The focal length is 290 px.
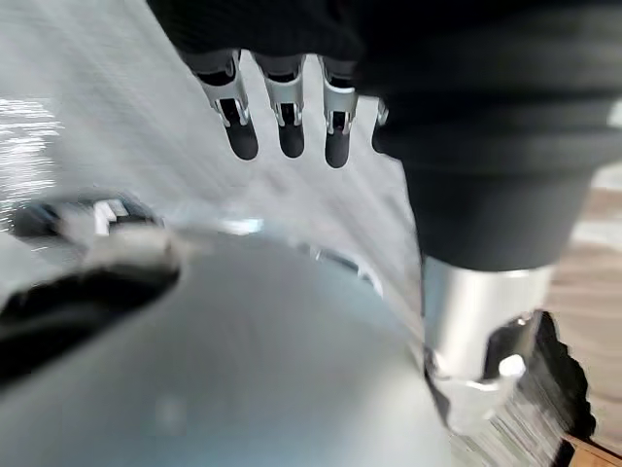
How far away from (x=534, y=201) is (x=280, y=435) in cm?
9.7

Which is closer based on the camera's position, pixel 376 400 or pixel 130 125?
pixel 376 400

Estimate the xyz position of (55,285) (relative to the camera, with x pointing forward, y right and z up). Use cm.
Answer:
(16.0, -14.3, -2.3)

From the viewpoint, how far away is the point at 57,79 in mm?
465

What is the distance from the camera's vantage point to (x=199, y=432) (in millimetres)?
95

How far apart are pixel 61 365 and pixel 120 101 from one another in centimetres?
54.3

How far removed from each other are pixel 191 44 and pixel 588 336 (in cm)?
120.6

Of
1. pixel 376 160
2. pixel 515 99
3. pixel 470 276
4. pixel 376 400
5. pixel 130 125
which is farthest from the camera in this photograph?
pixel 376 160

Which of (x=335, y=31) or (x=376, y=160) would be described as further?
(x=376, y=160)

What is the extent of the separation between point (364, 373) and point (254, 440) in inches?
1.82

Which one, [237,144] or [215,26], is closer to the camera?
[215,26]

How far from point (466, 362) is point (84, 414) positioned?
4.81 inches

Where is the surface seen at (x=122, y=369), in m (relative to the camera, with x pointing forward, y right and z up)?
(0.110, -0.074, -0.047)

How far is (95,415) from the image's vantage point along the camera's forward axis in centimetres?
9.7

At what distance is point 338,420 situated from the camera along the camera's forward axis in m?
0.102

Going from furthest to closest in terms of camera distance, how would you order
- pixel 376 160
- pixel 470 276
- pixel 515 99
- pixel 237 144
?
pixel 376 160, pixel 237 144, pixel 470 276, pixel 515 99

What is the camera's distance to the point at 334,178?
725 millimetres

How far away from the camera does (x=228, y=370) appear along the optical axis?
11.1 cm

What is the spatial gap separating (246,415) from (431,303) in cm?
7.2

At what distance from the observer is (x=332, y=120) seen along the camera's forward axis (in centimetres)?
16.5

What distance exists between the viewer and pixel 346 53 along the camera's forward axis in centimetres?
5.9

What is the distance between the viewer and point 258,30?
0.213 ft

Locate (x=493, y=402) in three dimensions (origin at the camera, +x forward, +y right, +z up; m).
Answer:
(0.088, 0.052, -0.048)
